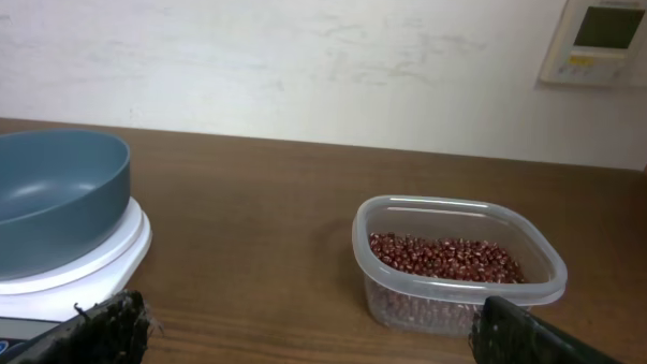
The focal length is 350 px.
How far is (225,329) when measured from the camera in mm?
282

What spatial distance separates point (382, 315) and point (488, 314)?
209 millimetres

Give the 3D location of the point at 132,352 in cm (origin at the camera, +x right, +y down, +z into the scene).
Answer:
(-4.9, 4.3, 8.7)

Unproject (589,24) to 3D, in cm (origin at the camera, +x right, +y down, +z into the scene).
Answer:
(38.8, -23.0, 51.3)

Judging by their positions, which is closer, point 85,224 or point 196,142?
point 85,224

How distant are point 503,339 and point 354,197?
395 millimetres

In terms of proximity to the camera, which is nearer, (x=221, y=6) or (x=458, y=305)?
(x=458, y=305)

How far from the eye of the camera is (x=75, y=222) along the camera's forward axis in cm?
25.0

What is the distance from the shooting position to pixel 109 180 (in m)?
0.268

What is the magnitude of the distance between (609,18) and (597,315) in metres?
0.433

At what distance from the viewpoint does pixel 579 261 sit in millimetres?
394

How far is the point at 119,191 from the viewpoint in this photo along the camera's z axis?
11.28 inches

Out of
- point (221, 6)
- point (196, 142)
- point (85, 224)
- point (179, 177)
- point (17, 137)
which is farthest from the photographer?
point (196, 142)

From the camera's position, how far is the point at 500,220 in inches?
12.92

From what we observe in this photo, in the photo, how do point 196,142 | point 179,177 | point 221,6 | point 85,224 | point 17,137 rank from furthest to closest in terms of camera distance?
1. point 196,142
2. point 221,6
3. point 179,177
4. point 17,137
5. point 85,224

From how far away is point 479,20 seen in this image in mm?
525

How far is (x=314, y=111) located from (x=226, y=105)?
155 millimetres

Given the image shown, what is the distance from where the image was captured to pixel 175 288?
0.315 m

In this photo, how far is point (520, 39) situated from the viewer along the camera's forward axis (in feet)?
1.753

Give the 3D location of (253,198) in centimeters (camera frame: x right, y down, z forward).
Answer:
(-9.2, 2.1, 45.6)

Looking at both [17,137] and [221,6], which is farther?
[221,6]

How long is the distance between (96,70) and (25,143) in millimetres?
312

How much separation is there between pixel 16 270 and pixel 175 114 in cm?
41.8
